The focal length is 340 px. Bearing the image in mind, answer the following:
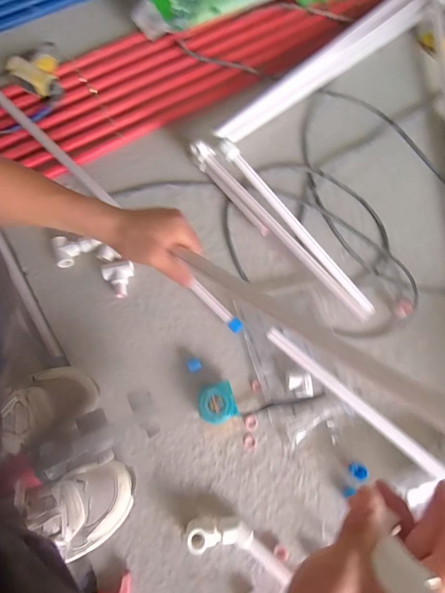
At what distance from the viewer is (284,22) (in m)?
0.853

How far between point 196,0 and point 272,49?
8.28 inches

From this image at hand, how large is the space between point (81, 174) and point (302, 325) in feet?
1.954

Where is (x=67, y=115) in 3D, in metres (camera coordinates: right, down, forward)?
(-0.343, -0.400, 0.754)

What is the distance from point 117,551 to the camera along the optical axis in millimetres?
512

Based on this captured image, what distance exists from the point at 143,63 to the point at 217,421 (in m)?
0.806

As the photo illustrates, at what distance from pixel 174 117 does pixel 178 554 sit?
0.835 metres

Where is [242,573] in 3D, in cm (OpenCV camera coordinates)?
(2.9, 41.8, 51.4)

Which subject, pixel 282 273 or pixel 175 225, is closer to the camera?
pixel 175 225

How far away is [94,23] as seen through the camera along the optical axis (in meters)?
0.831

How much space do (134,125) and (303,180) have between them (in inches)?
15.22

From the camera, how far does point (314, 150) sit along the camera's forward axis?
779 millimetres

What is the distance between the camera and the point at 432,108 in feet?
2.567

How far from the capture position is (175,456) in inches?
22.03

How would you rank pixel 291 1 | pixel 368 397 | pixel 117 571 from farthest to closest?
pixel 291 1, pixel 368 397, pixel 117 571

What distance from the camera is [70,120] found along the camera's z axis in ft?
2.464

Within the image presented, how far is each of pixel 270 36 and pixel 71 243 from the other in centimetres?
70.4

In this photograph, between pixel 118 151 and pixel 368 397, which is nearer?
pixel 368 397

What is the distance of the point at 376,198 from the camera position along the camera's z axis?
0.708 meters

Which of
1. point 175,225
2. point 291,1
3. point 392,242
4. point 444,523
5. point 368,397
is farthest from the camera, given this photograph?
point 291,1

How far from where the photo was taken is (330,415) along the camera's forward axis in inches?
22.51

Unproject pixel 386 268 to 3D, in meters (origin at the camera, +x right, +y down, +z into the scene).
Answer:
(0.318, -0.054, 0.661)
